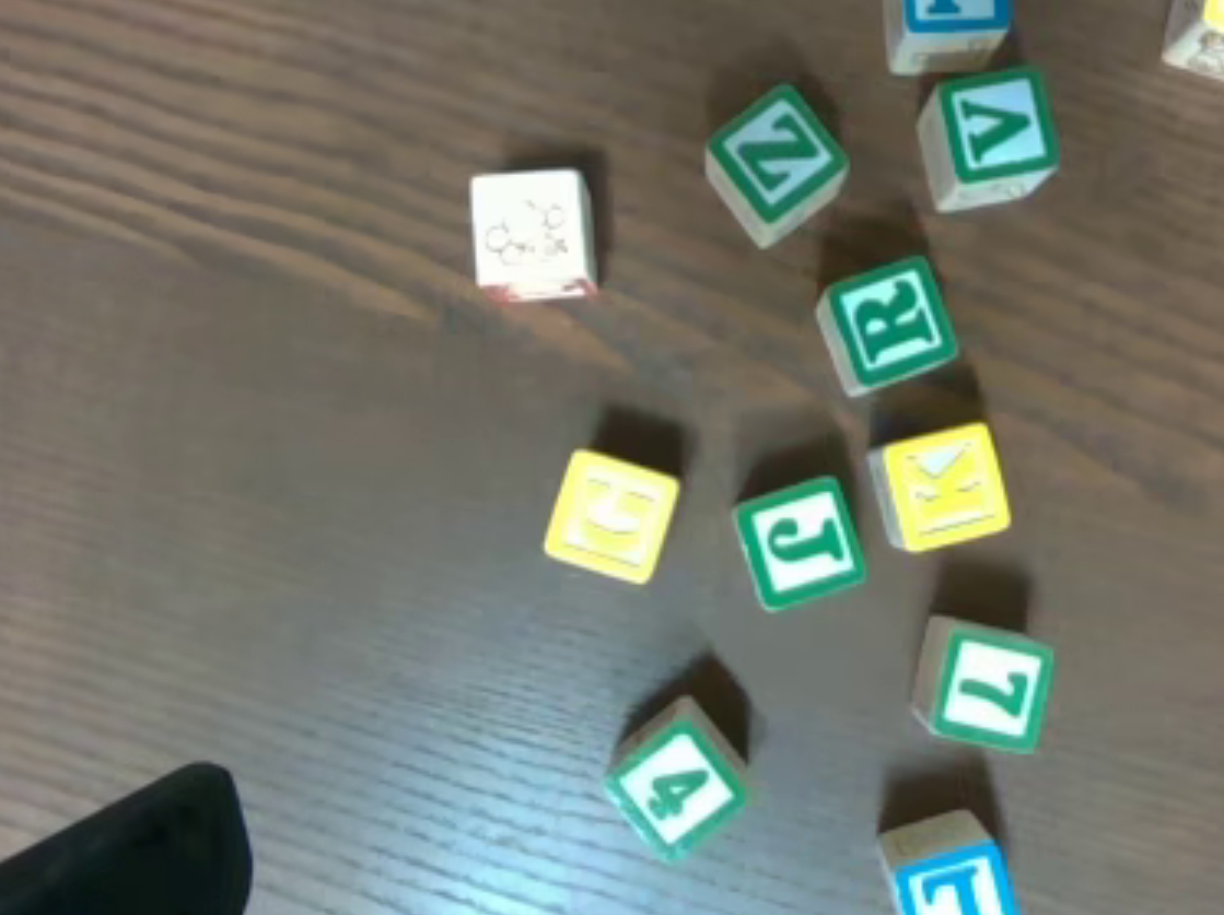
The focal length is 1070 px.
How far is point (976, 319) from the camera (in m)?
0.32
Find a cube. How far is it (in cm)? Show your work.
Position in the image: (946, 867)
Edges: (896, 907), (1009, 873)
Apparent size = √((1009 − 896)² + (907 − 873)²) = 118 px
Physical size ≈ 3.2 cm
Distance = focal length × physical size / apparent size = 1070 × 3.2 / 118 = 29.0 cm
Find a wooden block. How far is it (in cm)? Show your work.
Position in the image: (982, 683)
Edges: (971, 743), (993, 631)
Apparent size = √((993 − 971)² + (743 − 631)²) = 114 px
Physical size ≈ 3.1 cm
Distance = focal length × physical size / apparent size = 1070 × 3.1 / 114 = 29.1 cm
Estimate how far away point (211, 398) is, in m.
0.32
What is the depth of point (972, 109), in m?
0.29
